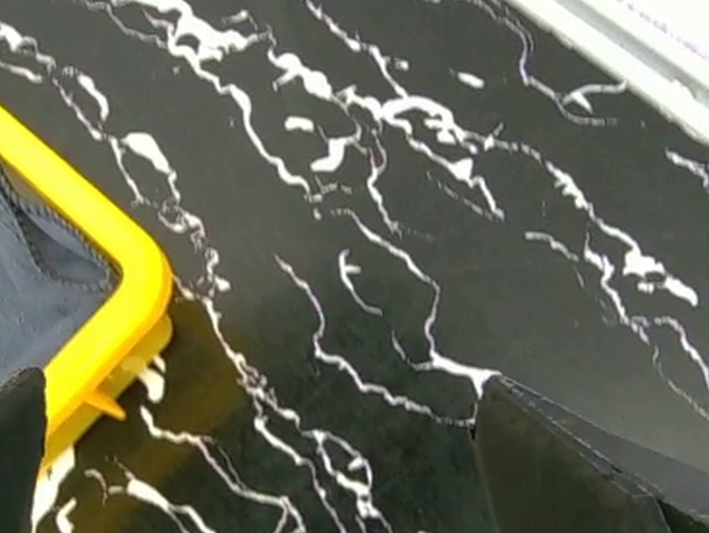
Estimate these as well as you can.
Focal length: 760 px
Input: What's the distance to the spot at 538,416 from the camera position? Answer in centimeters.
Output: approximately 12.1 cm
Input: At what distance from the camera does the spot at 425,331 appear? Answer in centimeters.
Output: approximately 27.4 cm
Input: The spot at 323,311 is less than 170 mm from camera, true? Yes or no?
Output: no
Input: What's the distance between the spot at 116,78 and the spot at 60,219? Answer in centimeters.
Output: approximately 10.0 cm
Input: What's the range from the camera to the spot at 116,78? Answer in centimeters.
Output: approximately 32.7 cm
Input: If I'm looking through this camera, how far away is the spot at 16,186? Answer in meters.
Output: approximately 0.267 m
